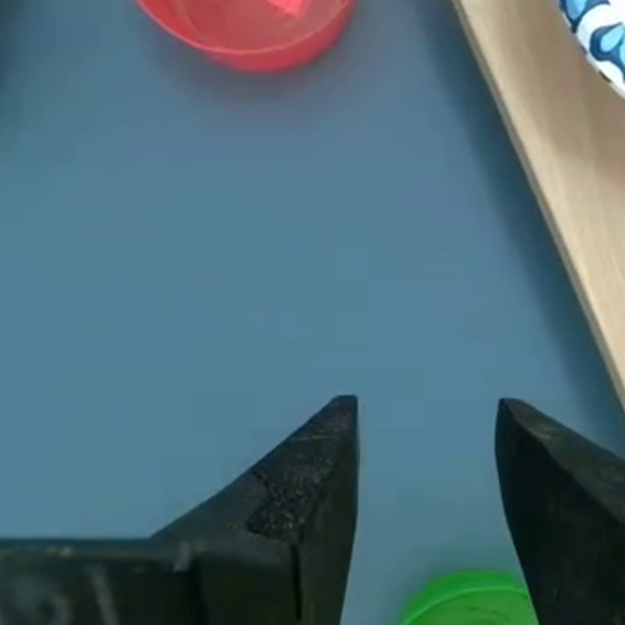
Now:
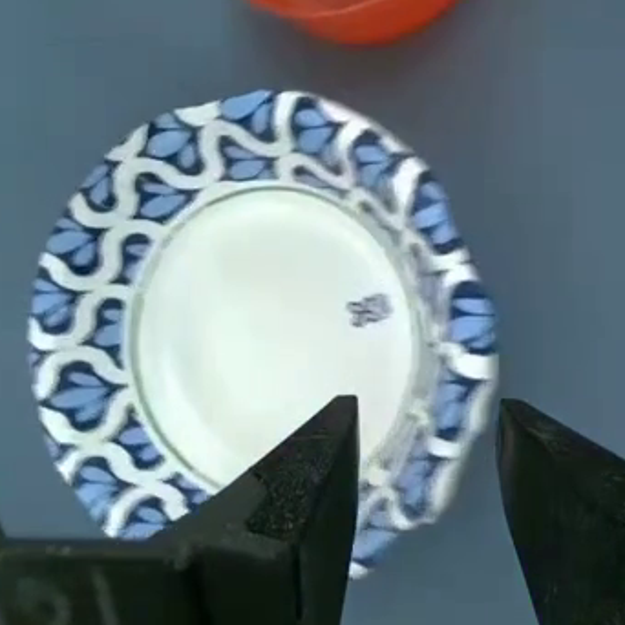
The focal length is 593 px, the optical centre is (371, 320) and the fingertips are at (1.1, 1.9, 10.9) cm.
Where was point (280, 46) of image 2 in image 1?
[183, 66]
